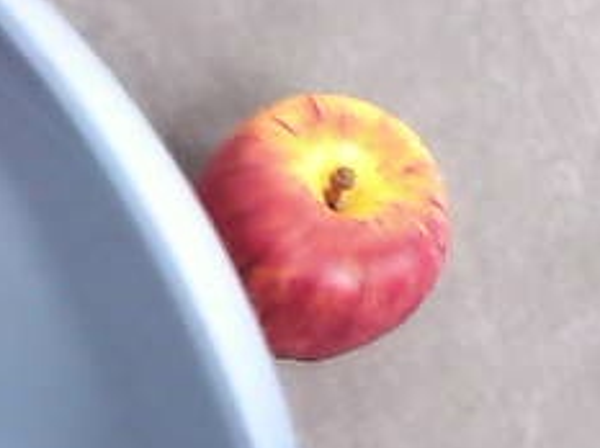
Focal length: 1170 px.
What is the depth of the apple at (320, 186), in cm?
34.0
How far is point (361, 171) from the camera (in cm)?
33.8
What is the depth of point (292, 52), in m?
0.417
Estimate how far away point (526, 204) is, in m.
0.447
